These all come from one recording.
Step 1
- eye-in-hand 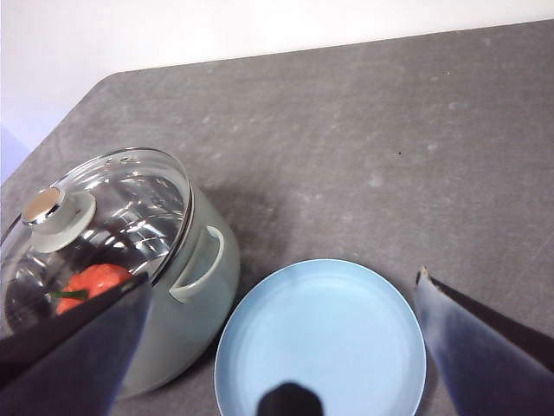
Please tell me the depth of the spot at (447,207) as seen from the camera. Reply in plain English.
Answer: The distance from the camera to the spot at (447,207) is 447 mm.
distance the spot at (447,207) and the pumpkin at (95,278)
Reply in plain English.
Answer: Straight-line distance, the spot at (447,207) to the pumpkin at (95,278): 388 mm.
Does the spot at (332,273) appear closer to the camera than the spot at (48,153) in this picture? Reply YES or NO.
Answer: YES
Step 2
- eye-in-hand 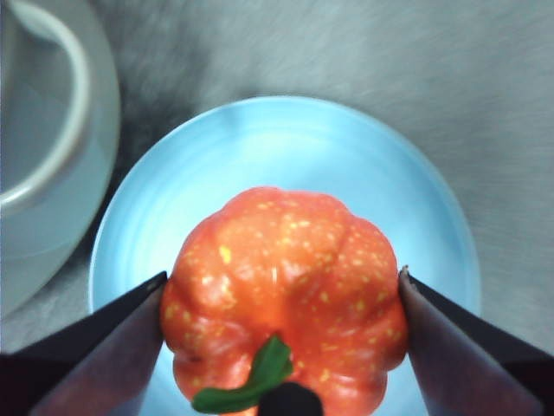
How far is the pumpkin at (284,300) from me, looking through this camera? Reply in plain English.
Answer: The camera is separated from the pumpkin at (284,300) by 101 mm.
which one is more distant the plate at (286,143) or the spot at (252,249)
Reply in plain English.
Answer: In this photo, of the plate at (286,143) and the spot at (252,249), the more distant one is the plate at (286,143).
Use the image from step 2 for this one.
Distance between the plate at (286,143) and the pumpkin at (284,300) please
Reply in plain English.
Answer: The segment joining the plate at (286,143) and the pumpkin at (284,300) has a length of 153 mm.
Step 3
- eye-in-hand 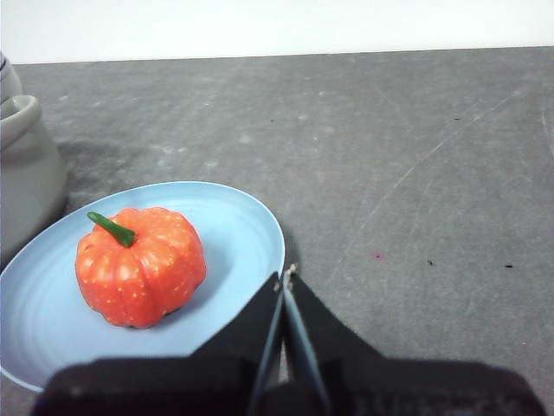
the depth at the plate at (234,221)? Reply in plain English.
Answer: The plate at (234,221) sits 335 mm from the camera.
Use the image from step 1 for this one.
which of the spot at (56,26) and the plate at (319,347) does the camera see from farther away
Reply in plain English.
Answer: Comparing how far the spot at (56,26) and the plate at (319,347) are from the camera, the farther is the spot at (56,26).
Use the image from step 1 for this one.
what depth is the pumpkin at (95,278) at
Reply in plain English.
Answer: The pumpkin at (95,278) is at a depth of 399 mm.
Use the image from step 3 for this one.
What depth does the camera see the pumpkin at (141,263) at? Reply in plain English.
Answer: Seen from the camera, the pumpkin at (141,263) lies at a depth of 234 mm.
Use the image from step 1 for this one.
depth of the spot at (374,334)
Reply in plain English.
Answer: The camera sees the spot at (374,334) at a depth of 382 mm.
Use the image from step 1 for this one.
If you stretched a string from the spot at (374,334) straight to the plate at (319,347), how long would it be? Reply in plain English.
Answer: From the spot at (374,334) to the plate at (319,347) it is 56 mm.
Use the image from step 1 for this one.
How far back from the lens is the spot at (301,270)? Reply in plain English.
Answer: The spot at (301,270) appears at a camera distance of 433 mm.
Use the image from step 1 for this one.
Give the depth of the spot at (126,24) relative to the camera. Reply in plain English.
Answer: The z-distance from the camera to the spot at (126,24) is 883 mm.
